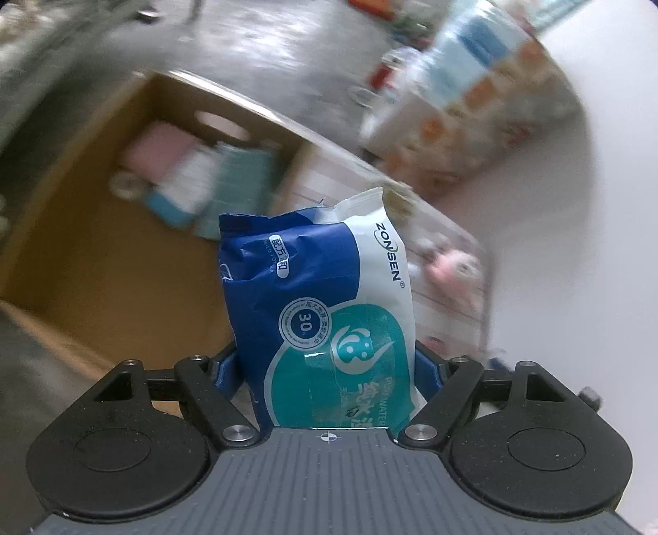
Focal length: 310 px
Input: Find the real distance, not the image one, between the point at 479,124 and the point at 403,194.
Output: Roughly 31.9 centimetres
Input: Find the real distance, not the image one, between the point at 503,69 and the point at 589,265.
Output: Roughly 47.1 centimetres
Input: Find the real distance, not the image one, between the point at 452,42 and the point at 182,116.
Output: Roughly 80.9 centimetres
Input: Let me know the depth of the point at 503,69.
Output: Roughly 51.5 centimetres
